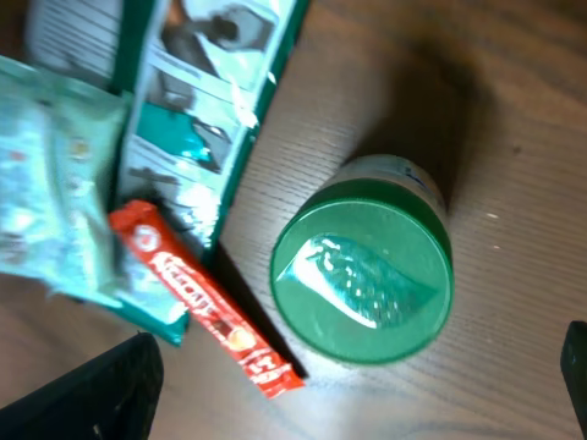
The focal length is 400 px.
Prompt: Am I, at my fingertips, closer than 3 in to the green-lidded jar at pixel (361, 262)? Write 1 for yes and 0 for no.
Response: 1

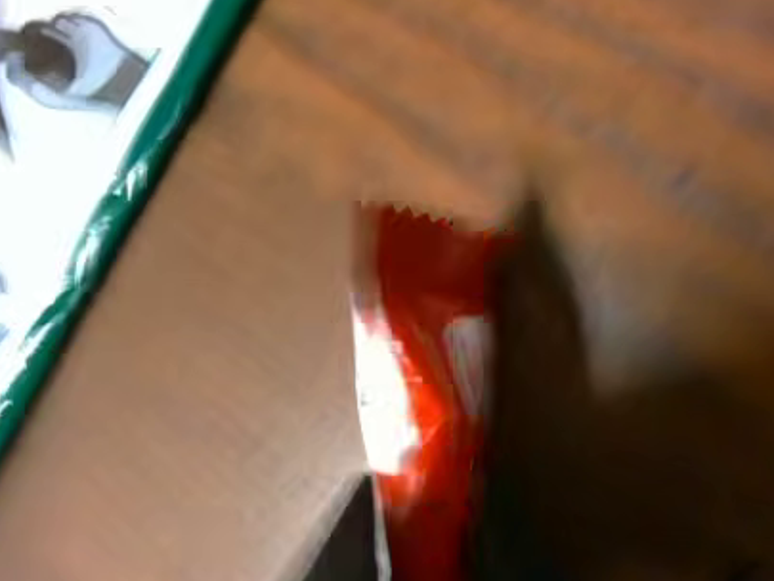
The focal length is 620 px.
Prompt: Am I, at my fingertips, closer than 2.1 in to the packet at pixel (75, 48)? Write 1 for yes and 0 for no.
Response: 0

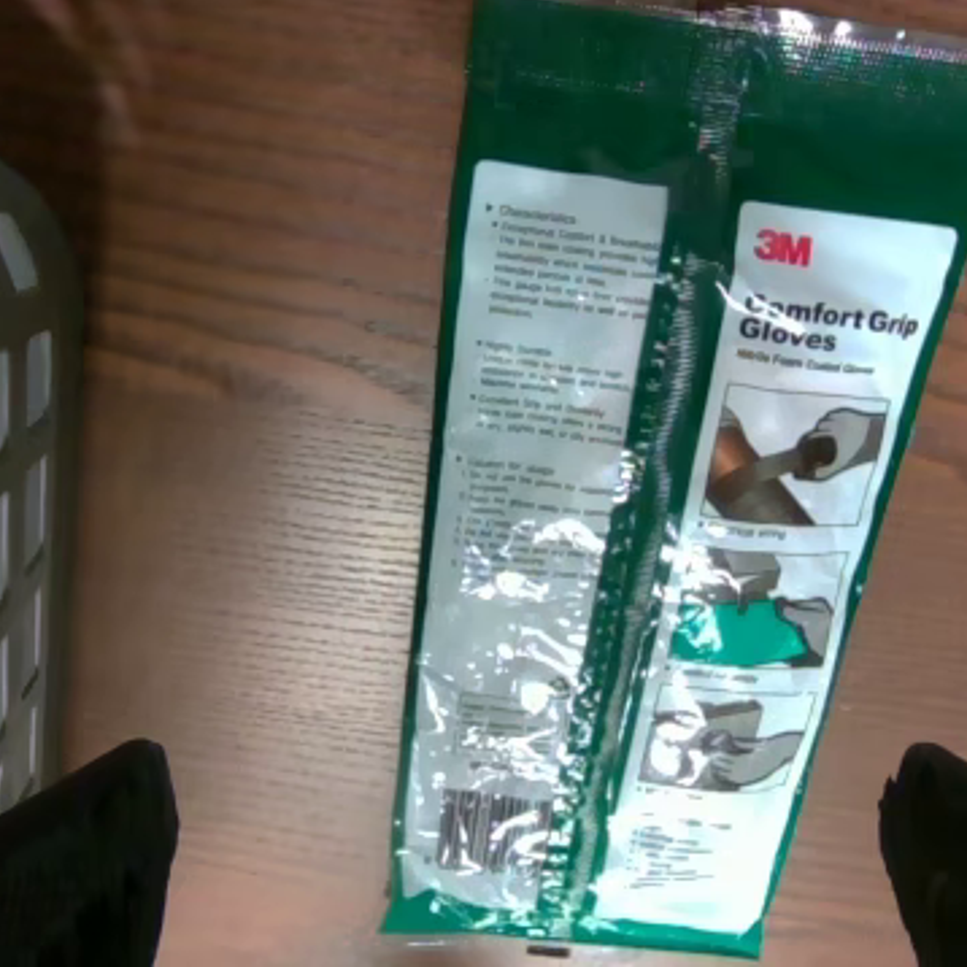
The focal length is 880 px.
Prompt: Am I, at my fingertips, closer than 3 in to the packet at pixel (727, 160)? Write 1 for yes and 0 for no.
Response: 0

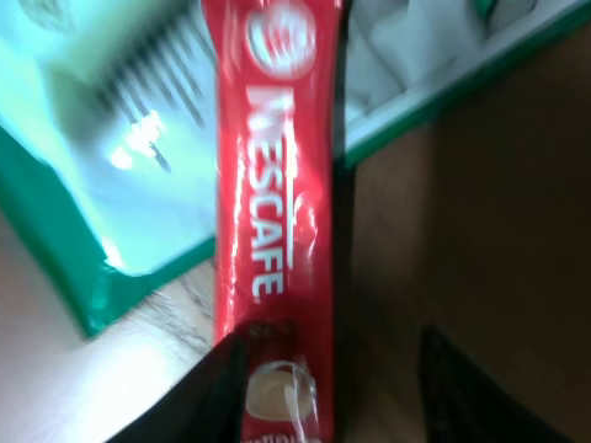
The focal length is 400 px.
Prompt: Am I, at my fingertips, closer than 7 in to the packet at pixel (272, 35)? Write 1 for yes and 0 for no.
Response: 1

